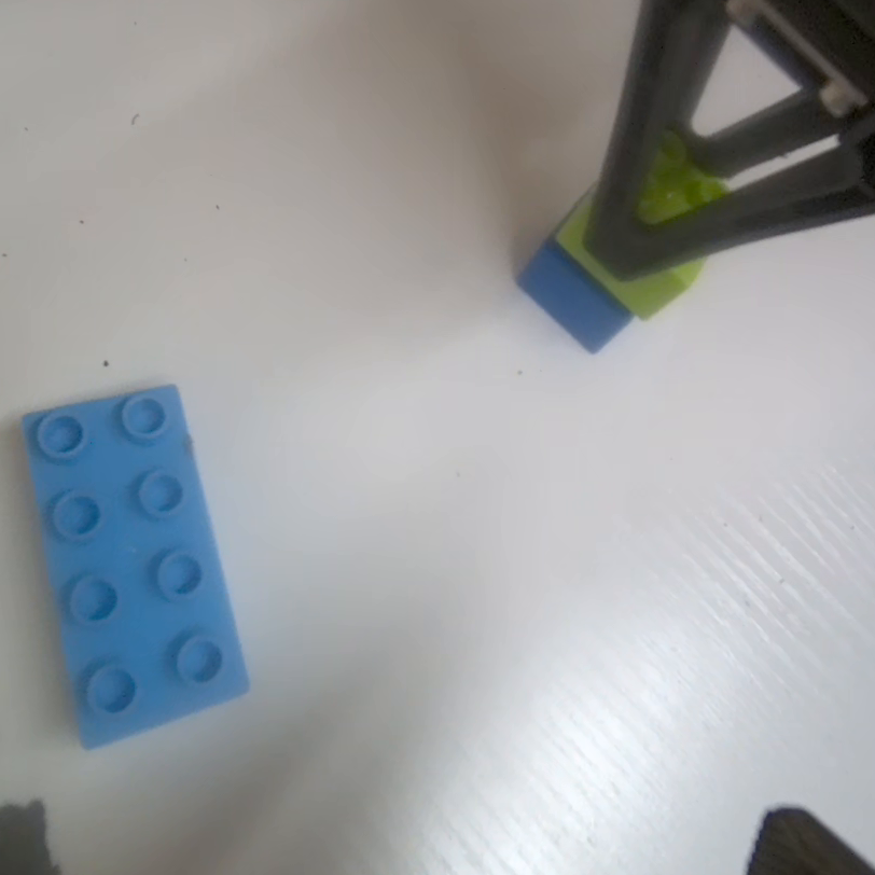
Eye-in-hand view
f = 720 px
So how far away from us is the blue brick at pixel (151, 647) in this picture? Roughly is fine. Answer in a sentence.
Seen from the camera, the blue brick at pixel (151, 647) lies at a depth of 0.14 m.
